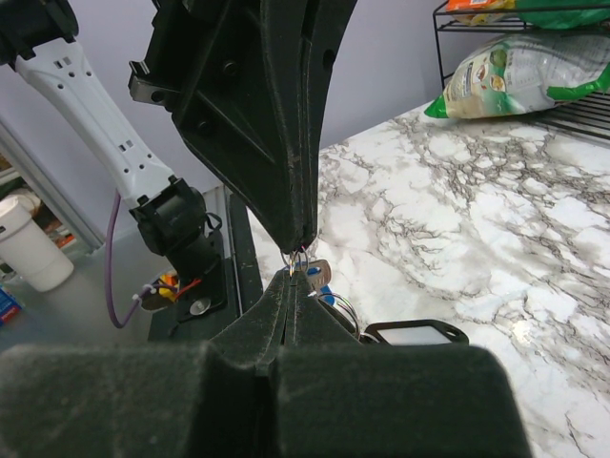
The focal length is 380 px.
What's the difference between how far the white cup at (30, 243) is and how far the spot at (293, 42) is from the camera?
20.2 inches.
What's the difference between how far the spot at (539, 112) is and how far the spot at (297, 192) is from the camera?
17.5 inches.
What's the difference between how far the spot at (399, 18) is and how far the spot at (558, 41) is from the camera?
8.4 inches.
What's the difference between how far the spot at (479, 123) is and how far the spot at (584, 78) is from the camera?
6.3 inches.
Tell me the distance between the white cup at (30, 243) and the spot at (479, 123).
32.0 inches.
